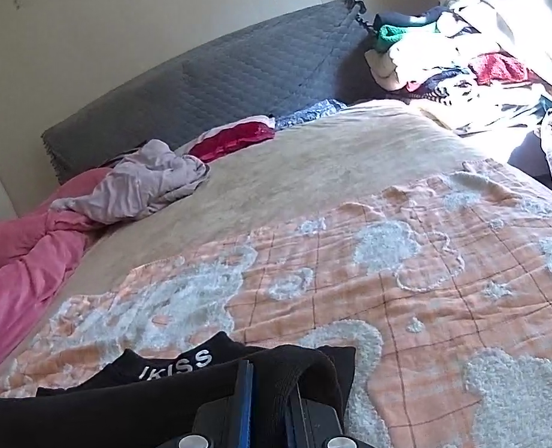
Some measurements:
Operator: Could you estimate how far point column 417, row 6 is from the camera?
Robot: 1.847 m
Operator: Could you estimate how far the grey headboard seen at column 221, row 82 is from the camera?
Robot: 1.961 m
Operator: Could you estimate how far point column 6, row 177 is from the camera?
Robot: 2.400 m
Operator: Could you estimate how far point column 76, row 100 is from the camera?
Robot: 2.179 m
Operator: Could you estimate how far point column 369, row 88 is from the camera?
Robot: 1.884 m
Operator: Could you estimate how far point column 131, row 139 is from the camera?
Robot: 2.083 m
